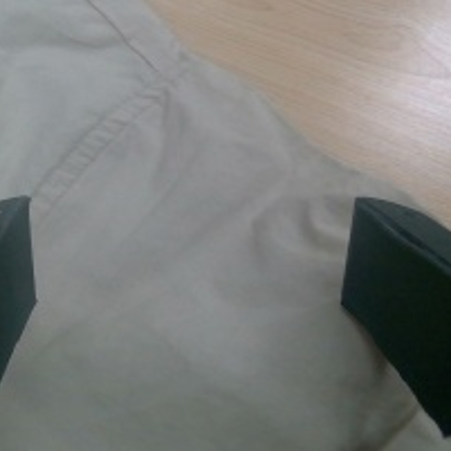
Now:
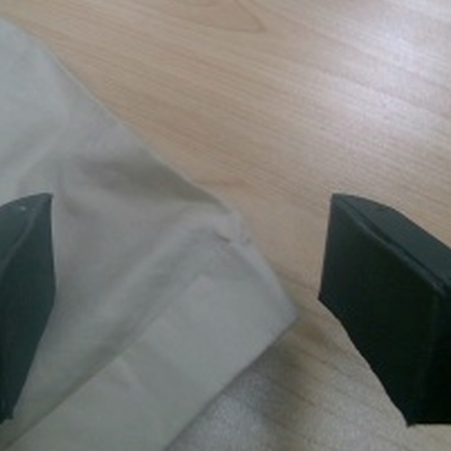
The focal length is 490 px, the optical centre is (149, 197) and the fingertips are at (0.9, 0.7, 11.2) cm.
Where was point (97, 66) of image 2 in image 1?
[298, 109]
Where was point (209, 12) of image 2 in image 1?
[393, 56]
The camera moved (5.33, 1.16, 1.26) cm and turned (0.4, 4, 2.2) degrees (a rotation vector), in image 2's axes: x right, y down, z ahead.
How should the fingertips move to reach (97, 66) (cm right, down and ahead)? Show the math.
Match in image 1: (298, 109)
Lens distortion: small
Corrected for the turn = (298, 109) rotated by (-0.4, -4, -2.2) degrees = (258, 109)
Shift in x = 258 - 97 = 161 px
Pixels from centre = 258 - 149 = 109 px
Depth = (focal length * move right - pixels from centre * move ahead) / shift = (490 * 5.33 - 109 * 1.26) / 161 = (2611.7 - 137.34) / 161 = 2474.36 / 161 = 15.4 cm
Right of the camera = (x - centre x) * depth / focal length = (97 - 149) * 15.4 / 490 = -1.6 cm
Down from the camera = (y - centre y) * depth / focal length = (66 - 197) * 15.4 / 490 = -4.1 cm
From the fingertips = (right, down, depth) - fingertips = (-1.6, -4.1, 15.4) - (0.9, 0.7, 11.2) = (-2.5, -4.8, 4.2) cm
Between the fingers? no
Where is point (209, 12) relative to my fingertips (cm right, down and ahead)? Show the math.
Match in image 1: (393, 56)
Lens distortion: small
Corrected for the turn = (393, 56) rotated by (-0.4, -4, -2.2) degrees = (346, 56)
Shift in x = 346 - 209 = 137 px
Pixels from centre = 346 - 149 = 197 px
Depth = (focal length * move right - pixels from centre * move ahead) / shift = (490 * 5.33 - 197 * 1.26) / 137 = (2611.7 - 248.22) / 137 = 2363.48 / 137 = 17.3 cm
Right of the camera = (x - centre x) * depth / focal length = (209 - 149) * 17.3 / 490 = 2.1 cm
Down from the camera = (y - centre y) * depth / focal length = (12 - 197) * 17.3 / 490 = -6.5 cm
From the fingertips = (right, down, depth) - fingertips = (2.1, -6.5, 17.3) - (0.9, 0.7, 11.2) = (1.2, -7.2, 6.1) cm
Between the fingers? no
